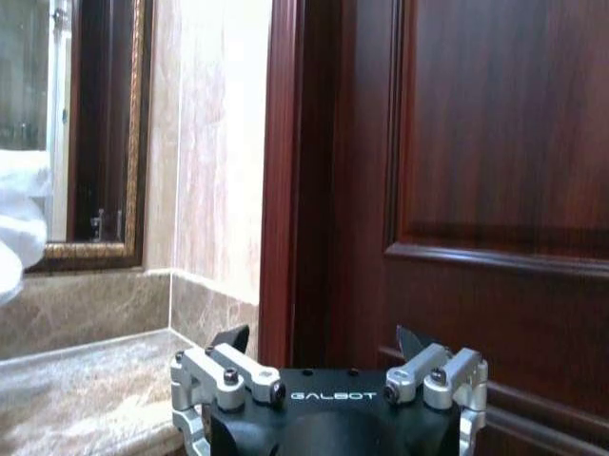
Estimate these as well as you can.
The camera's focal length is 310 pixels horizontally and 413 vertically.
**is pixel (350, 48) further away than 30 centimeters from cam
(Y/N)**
Y

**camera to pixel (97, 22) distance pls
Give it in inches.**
About 61.0 inches from the camera.

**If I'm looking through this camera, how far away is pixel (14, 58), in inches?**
Estimated at 73.1 inches.

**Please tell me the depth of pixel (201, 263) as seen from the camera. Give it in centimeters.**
Close to 75.7 centimeters.

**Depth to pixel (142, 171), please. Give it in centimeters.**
The camera is 75.7 centimeters from pixel (142, 171).

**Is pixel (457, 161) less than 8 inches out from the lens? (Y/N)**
N

